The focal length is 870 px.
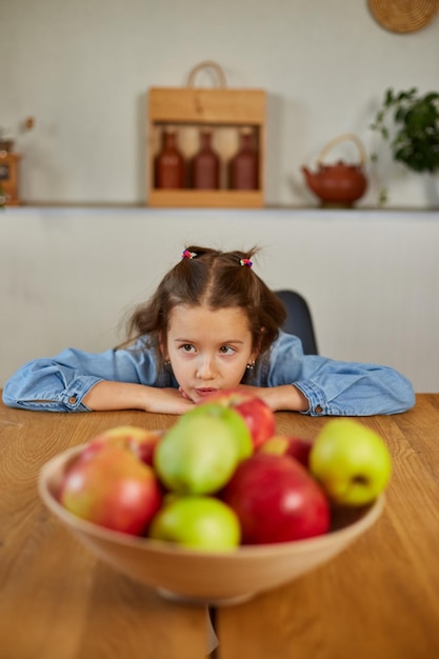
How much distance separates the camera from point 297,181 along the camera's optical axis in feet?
12.2

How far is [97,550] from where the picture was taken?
2.72 feet

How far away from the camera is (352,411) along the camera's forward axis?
165 centimetres

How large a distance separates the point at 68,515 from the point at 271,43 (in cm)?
311

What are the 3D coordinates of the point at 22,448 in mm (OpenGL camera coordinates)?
(-317, -192, -1407)

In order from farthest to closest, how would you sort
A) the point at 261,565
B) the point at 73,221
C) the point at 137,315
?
the point at 73,221
the point at 137,315
the point at 261,565

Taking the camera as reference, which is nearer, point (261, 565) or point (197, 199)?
point (261, 565)

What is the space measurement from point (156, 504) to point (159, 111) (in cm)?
285

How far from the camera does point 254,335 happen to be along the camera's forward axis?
1806mm

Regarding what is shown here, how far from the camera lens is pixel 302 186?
3.71m

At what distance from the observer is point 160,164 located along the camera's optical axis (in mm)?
3508

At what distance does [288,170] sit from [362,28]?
2.10 ft

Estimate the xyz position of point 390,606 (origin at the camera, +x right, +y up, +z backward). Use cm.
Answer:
(17, -28, -90)

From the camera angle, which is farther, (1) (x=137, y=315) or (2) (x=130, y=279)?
(2) (x=130, y=279)

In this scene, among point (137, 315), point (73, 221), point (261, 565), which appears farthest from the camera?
point (73, 221)

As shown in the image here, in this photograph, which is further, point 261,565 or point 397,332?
point 397,332

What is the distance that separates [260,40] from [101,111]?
71cm

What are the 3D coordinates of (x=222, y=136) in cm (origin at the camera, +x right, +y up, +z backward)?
(1, 80, -364)

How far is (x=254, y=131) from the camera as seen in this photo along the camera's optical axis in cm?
361

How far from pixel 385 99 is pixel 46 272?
5.11 feet

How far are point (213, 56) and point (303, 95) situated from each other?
1.33ft

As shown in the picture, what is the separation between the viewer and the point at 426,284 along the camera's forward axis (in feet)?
11.2

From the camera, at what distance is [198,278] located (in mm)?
1781
